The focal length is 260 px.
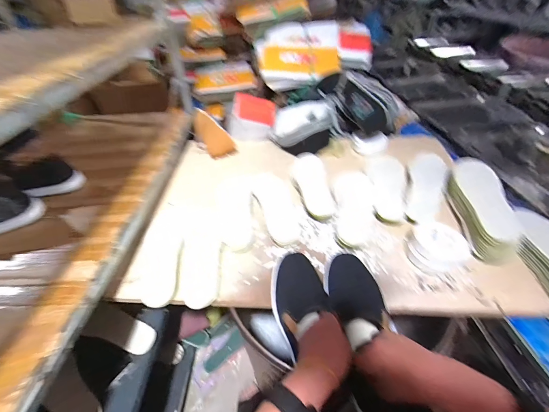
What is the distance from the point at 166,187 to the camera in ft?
2.451

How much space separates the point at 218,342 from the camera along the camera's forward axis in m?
0.998

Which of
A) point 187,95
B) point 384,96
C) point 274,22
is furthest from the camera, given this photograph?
point 274,22

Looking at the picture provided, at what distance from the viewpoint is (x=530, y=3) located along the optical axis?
1.198 m

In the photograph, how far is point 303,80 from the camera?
3.462 ft

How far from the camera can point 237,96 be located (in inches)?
35.32

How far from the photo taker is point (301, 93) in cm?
103.4

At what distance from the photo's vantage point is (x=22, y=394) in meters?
0.332

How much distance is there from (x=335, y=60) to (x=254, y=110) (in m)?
0.418

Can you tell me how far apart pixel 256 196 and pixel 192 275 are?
24.8cm

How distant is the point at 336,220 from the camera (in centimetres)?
62.7

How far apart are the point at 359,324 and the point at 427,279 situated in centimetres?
18.5

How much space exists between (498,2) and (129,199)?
6.284 feet

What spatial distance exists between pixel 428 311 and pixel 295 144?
55.5 centimetres

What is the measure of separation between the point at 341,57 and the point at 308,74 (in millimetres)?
233

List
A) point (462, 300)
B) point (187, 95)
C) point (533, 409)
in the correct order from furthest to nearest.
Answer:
point (187, 95) > point (462, 300) > point (533, 409)

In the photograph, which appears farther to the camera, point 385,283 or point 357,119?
point 357,119

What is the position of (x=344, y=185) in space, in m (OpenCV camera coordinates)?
(0.189, -0.054, 0.690)

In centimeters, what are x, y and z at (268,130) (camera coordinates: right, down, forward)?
(-2.1, -26.5, 90.0)

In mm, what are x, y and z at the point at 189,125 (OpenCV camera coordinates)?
(-310, -294, 933)

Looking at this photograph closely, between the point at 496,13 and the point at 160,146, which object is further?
the point at 496,13

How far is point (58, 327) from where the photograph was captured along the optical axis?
0.398 m
